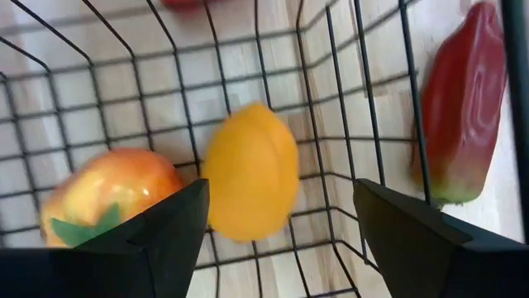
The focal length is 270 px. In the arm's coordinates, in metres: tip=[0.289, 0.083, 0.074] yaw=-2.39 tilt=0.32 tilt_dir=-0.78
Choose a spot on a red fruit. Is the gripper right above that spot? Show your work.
Red fruit: pixel (465, 85)
Where the gripper would land: (284, 181)
Error right in the picture ~ 0.111 m
Error up in the picture ~ 0.053 m
Picture right, in the arm's axes = (cos(yaw), sin(yaw)) = (cos(-2.39), sin(-2.39)) = (-0.731, -0.683)
Picture up, in the arm's axes = (-sin(yaw), cos(yaw)) = (0.683, -0.731)
Move = error right * picture right + error up * picture up = 0.111 * (-0.731, -0.683) + 0.053 * (0.683, -0.731) = (-0.045, -0.115) m
Goal = tip + move = (0.289, 0.083) + (-0.045, -0.115) = (0.244, -0.032) m
Distance to move = sqrt((-0.045)**2 + (-0.115)**2) = 0.123 m
Lined up (within 0.02 m)? 0.123 >= 0.02, so no
